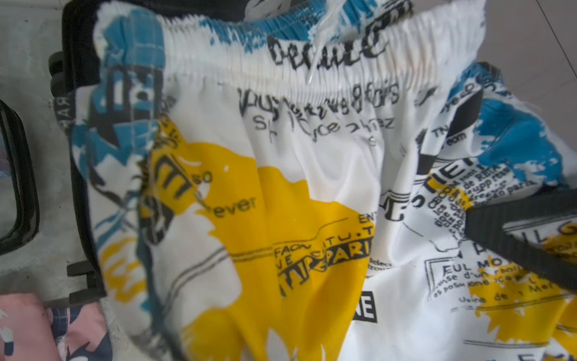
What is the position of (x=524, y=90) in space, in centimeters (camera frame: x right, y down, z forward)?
(50.3, -17.6, 62.5)

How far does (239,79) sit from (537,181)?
0.17 m

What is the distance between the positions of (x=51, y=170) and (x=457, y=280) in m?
0.45

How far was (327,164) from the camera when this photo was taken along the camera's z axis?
12.0cm

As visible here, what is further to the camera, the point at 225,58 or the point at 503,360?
the point at 503,360

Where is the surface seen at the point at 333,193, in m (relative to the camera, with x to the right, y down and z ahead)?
(0.021, 0.007, 0.123)

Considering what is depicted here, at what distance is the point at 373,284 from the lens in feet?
0.59

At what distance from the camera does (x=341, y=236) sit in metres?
0.13

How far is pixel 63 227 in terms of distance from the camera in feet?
0.91

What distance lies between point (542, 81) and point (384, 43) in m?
0.69

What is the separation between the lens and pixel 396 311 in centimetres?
18.0

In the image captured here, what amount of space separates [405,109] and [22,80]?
0.47m

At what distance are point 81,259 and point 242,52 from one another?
1.077 feet

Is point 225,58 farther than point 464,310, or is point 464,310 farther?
point 464,310

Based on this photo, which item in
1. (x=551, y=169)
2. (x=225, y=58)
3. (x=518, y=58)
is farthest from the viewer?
(x=518, y=58)

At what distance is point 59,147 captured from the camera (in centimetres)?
30.2

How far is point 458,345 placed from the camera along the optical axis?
18.8 cm

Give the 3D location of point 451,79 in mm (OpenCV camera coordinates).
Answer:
(74, -43, 129)

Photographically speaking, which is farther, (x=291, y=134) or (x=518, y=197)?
(x=518, y=197)

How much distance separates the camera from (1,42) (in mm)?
316

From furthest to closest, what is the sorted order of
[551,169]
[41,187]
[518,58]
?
[518,58] > [41,187] > [551,169]

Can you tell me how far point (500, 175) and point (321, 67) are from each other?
0.407ft

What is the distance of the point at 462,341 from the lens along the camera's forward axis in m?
0.19
